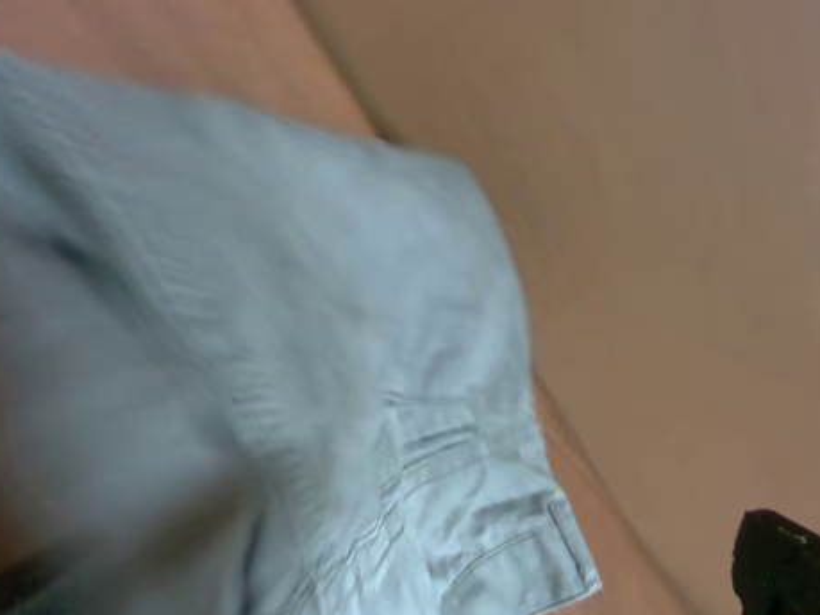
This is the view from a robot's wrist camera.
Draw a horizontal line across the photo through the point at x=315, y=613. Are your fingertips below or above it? above
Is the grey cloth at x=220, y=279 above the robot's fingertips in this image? yes
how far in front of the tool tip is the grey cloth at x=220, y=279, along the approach 124 millimeters
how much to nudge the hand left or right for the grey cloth left: 87 millimeters
